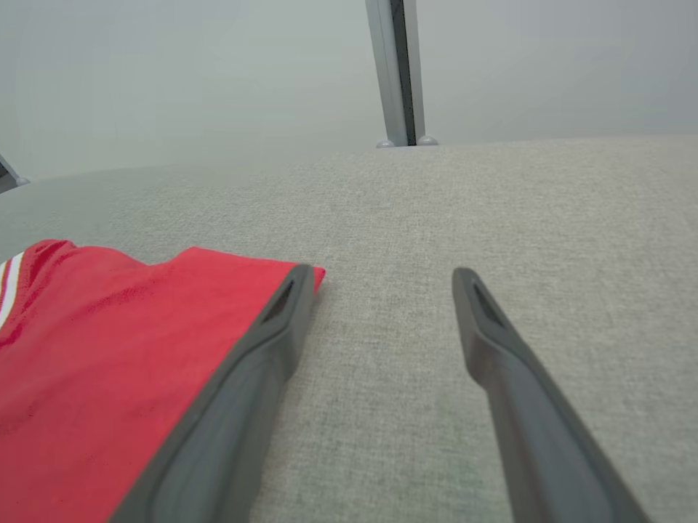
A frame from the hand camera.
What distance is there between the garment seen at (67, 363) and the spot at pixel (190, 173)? 29.0 centimeters
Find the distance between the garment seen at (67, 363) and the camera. 16.8 centimeters
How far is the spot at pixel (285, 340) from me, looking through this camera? 8.4 centimeters
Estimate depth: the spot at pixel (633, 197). 21.5 centimeters
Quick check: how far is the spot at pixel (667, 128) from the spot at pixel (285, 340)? 70.7 centimeters
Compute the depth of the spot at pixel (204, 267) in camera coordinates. 19.4 centimeters
